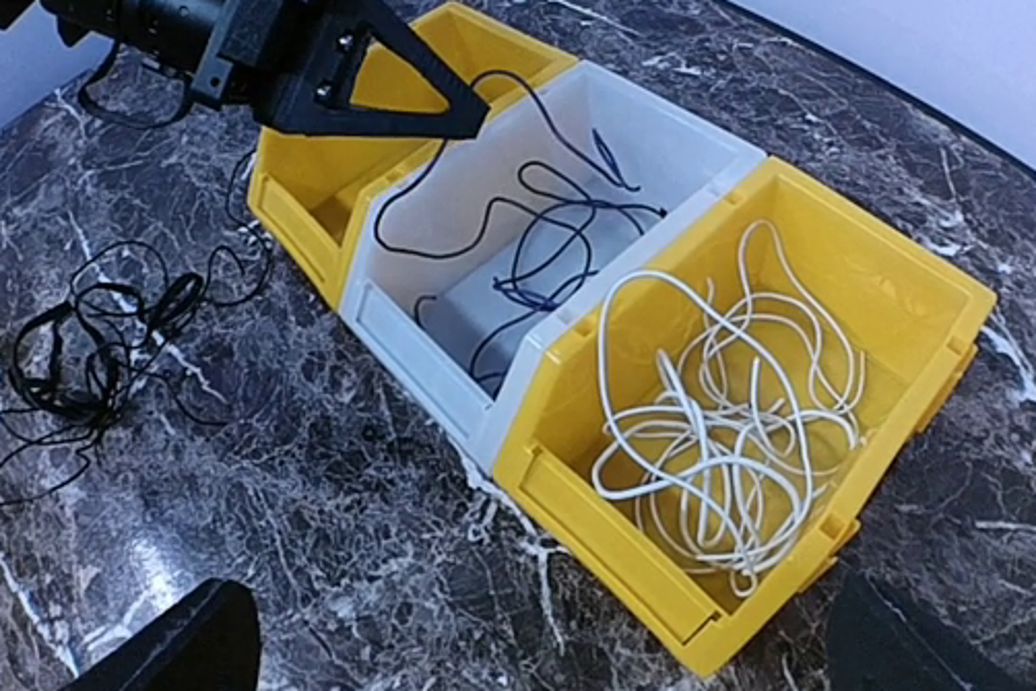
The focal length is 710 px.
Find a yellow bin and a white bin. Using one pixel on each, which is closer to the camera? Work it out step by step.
Yellow bin: pixel (900, 300), depth: about 27.5 cm
White bin: pixel (686, 163), depth: about 34.4 cm
Depths: 27.5 < 34.4
Closer: yellow bin
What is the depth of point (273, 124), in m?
0.251
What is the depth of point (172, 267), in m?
0.427
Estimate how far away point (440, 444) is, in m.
0.324
